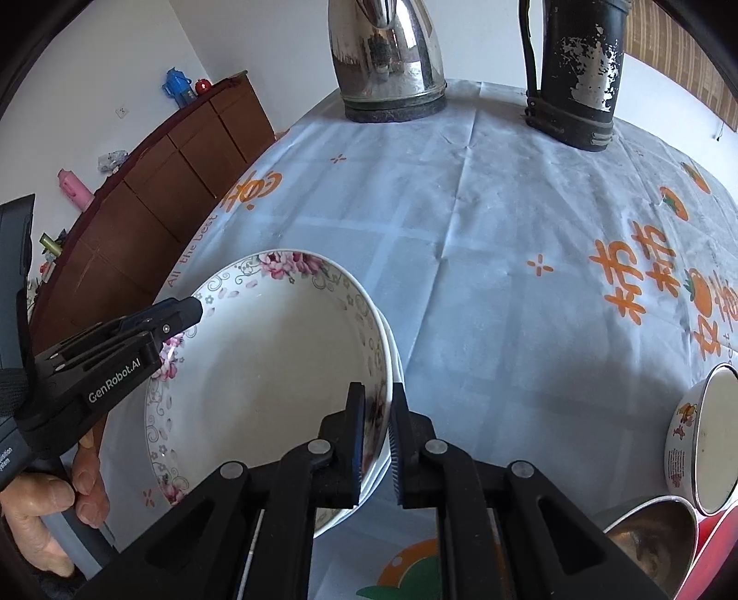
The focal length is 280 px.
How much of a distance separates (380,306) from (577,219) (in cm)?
19.5

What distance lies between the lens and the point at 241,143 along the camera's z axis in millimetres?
1653

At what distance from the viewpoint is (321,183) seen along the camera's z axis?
0.899ft

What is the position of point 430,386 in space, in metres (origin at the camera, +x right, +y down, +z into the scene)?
(0.035, 0.041, 0.164)

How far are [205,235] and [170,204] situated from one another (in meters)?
1.608

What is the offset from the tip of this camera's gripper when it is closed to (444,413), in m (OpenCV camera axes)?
(0.041, 0.019, 0.026)

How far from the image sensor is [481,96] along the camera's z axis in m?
0.329

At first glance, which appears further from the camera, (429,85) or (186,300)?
(429,85)

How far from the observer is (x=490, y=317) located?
175mm

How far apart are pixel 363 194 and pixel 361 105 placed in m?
0.186

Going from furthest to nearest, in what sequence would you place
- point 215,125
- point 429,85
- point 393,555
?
point 215,125, point 429,85, point 393,555

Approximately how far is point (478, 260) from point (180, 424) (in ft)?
0.797

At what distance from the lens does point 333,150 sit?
30.4 cm

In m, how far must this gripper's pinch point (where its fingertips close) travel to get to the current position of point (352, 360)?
0.023

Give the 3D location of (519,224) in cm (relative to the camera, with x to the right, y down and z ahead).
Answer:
(12.2, -7.7, 20.3)

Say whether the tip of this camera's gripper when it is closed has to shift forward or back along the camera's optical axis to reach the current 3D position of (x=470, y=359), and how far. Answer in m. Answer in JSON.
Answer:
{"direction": "forward", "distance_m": 0.037}

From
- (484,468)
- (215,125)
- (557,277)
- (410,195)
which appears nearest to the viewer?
(484,468)

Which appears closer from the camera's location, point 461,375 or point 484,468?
point 484,468

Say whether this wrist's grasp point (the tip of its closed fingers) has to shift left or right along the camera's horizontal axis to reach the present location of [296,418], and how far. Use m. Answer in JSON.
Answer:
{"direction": "left", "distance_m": 0.044}

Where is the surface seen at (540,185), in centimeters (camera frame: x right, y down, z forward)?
(16.4, -12.9, 21.8)

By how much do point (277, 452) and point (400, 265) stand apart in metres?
0.153

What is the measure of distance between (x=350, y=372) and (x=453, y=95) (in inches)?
17.88

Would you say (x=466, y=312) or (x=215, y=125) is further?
(x=215, y=125)

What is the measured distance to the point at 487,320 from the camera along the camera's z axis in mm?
175

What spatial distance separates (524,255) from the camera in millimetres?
190

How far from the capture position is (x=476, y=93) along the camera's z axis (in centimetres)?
33.8

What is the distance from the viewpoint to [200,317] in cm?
16.8
